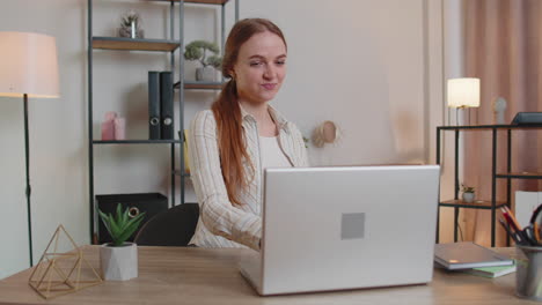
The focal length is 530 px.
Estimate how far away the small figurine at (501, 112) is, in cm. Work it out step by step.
Opposite edges: (501, 96), (498, 124)
Real span parallel to the image plane: about 16.8 cm
Span in pixels = sqrt((501 - 498)^2 + (124 - 96)^2) = 28 px
Distance = focal length * real span / span in pixels = 530 * 16.8 / 28 = 318.0 cm
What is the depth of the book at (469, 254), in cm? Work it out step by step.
Opposite edges: (435, 262), (508, 256)
Real span parallel to the image plane: about 17.1 cm
Span in pixels = sqrt((508 - 435)^2 + (262 - 256)^2) = 73 px
Distance = focal length * real span / span in pixels = 530 * 17.1 / 73 = 124.2 cm
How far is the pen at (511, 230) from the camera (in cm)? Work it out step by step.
Opposite edges: (505, 219), (519, 243)
Real span parallel to the image plane: about 5.4 cm
Span in pixels = sqrt((519 - 505)^2 + (243 - 219)^2) = 28 px
Distance = focal length * real span / span in pixels = 530 * 5.4 / 28 = 102.2 cm
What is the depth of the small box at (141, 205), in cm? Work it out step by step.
Opposite edges: (96, 208), (167, 208)
Real span parallel to the image plane: about 37.6 cm
Span in pixels = 167 - 96 = 71 px
Distance = focal length * real span / span in pixels = 530 * 37.6 / 71 = 280.7 cm
